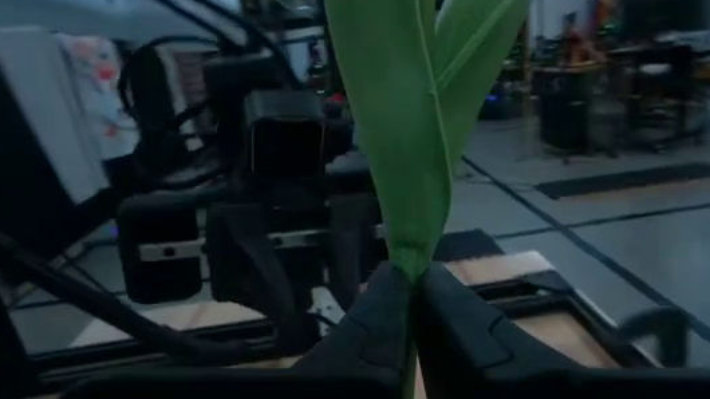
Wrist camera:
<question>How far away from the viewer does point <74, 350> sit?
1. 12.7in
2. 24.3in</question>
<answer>2</answer>
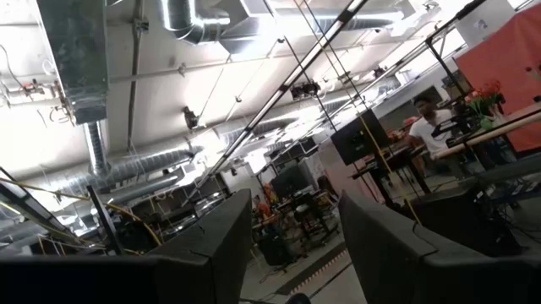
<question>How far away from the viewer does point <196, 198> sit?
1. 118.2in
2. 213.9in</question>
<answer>2</answer>
